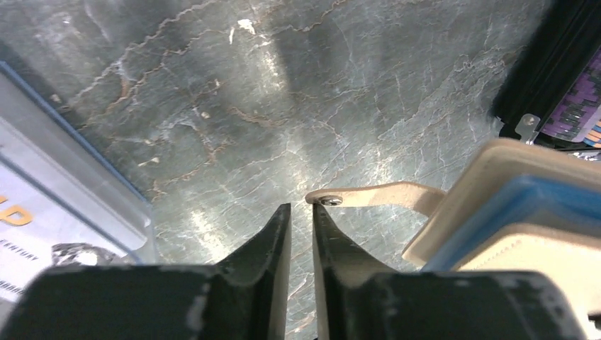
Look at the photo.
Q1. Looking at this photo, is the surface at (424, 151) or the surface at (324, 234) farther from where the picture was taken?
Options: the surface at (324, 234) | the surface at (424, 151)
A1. the surface at (424, 151)

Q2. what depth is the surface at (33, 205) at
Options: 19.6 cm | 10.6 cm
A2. 10.6 cm

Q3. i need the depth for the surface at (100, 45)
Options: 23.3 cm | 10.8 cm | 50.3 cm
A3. 10.8 cm

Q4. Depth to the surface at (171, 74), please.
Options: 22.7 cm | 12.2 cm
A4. 12.2 cm

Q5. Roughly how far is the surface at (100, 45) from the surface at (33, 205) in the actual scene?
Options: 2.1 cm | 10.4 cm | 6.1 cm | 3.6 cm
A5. 6.1 cm

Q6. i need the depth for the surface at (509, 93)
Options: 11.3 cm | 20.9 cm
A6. 20.9 cm

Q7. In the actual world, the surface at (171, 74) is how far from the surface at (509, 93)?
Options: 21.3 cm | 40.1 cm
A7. 21.3 cm

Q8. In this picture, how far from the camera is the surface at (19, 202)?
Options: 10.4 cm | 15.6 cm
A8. 10.4 cm

